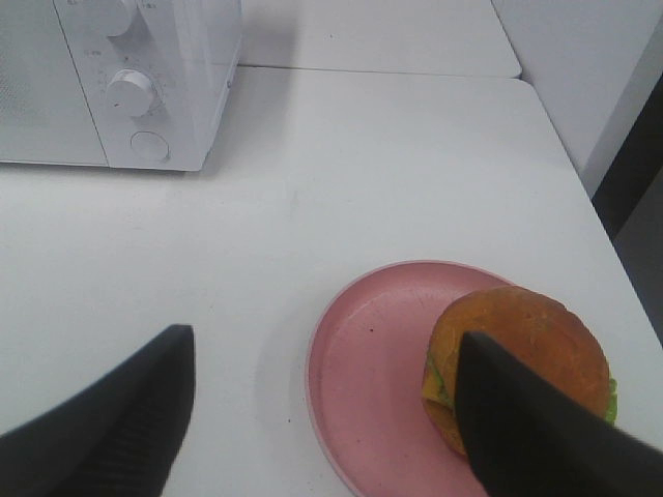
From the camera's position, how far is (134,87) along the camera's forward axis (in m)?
0.44

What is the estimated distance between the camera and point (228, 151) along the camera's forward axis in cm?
57.0

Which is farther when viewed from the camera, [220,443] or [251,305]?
[251,305]

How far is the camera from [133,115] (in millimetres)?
461

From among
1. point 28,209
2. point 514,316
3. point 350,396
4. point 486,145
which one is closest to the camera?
point 514,316

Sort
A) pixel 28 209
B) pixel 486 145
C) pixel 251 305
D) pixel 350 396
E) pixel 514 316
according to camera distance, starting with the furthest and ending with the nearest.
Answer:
pixel 486 145
pixel 28 209
pixel 251 305
pixel 350 396
pixel 514 316

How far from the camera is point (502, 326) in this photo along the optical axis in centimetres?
30.0

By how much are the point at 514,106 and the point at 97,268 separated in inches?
19.82

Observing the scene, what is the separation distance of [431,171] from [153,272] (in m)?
0.30

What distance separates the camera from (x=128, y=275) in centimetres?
44.5

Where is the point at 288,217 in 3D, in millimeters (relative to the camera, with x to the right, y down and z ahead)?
(-42, -11, 499)

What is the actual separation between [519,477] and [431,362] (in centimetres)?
23.2

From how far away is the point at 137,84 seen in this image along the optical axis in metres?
0.44

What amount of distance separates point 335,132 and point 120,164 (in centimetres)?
23.4

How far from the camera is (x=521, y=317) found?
0.30 meters

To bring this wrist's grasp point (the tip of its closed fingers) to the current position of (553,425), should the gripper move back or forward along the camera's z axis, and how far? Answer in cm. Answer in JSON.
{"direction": "back", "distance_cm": 3.9}

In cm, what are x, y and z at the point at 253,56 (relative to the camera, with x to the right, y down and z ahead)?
(-10.8, -23.8, 71.7)

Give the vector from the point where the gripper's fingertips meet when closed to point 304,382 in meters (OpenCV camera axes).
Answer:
(-0.020, 0.080, 0.256)

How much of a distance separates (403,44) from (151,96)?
422 millimetres

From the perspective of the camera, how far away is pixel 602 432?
80mm

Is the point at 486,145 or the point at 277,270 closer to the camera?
the point at 277,270

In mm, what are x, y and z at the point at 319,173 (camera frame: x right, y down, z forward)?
(-13, -59, 546)

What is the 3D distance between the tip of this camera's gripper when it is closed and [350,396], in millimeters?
253

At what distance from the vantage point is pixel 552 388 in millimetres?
94

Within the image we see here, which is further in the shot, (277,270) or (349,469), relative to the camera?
(277,270)

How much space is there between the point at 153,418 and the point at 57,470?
0.097 feet

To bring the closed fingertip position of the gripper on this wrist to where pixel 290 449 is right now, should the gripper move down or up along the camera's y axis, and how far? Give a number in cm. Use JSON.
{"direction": "down", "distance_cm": 11.4}
